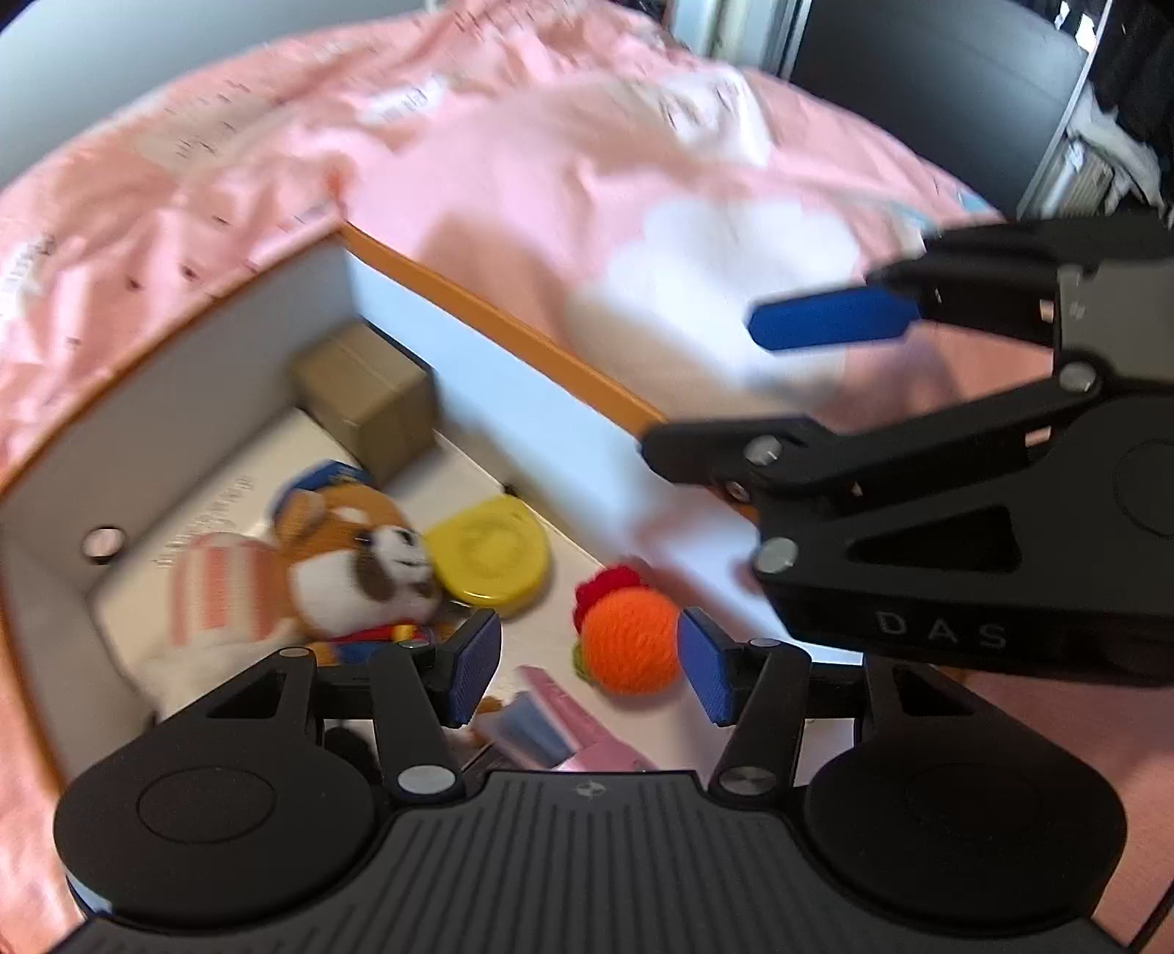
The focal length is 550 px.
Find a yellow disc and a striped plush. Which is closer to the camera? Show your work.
Yellow disc: at (493, 550), depth ≈ 22.9 cm
Striped plush: at (212, 587), depth ≈ 16.8 cm
Compare the depths: 16.8 < 22.9
Answer: striped plush
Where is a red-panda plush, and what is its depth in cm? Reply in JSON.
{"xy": [352, 563], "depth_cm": 18.3}
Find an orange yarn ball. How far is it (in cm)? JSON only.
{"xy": [630, 637], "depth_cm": 19.3}
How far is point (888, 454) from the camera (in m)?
0.080
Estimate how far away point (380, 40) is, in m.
0.649
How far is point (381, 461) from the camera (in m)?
0.256
